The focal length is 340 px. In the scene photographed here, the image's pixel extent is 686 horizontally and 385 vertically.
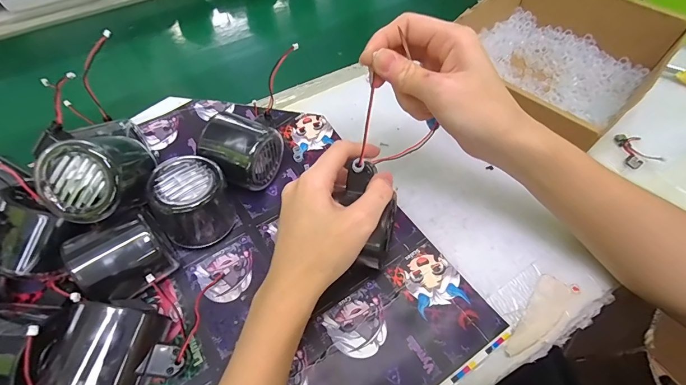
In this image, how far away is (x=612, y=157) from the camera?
0.33 metres

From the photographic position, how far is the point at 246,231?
0.29m

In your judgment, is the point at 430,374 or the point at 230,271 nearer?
the point at 430,374

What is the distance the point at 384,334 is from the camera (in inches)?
9.68

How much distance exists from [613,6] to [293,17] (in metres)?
0.55

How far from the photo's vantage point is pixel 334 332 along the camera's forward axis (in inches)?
9.78

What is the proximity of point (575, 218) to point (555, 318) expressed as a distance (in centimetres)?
7.5

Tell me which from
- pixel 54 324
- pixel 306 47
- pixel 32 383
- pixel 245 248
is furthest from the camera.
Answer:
pixel 306 47

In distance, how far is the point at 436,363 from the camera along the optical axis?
0.765 feet

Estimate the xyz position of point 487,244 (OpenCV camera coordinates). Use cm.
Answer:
(11.9, 4.3, 28.1)

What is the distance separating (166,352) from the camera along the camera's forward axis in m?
0.22

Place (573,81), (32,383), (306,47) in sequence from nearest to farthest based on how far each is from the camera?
(32,383), (573,81), (306,47)

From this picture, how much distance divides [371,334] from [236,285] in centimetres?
11.2

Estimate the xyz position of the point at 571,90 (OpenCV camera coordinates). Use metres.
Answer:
(0.244, -0.109, 0.363)

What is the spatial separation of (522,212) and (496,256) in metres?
0.05

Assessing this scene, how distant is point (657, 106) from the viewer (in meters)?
0.37

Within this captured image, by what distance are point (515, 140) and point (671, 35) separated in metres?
0.29

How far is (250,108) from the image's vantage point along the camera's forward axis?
0.37 m

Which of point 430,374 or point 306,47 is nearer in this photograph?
point 430,374

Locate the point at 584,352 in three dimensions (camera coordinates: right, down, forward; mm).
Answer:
(359, 239, 507)

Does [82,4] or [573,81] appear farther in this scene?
[82,4]

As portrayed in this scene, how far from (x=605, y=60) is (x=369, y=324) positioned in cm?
38.9

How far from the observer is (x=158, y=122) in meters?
0.36
